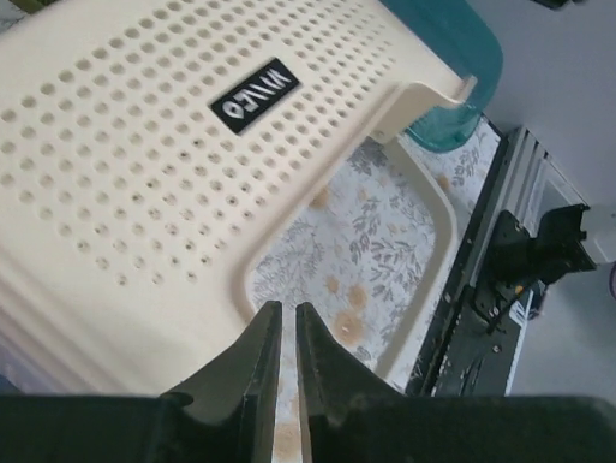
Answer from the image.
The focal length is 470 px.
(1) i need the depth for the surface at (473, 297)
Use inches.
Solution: about 27 inches
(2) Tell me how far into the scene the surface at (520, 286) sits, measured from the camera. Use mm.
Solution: about 718 millimetres
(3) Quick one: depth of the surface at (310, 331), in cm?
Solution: about 11 centimetres
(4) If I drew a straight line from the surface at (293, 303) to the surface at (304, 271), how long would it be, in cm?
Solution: about 4 centimetres
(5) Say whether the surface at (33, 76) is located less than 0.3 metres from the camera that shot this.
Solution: yes
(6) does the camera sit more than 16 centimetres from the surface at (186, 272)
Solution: yes
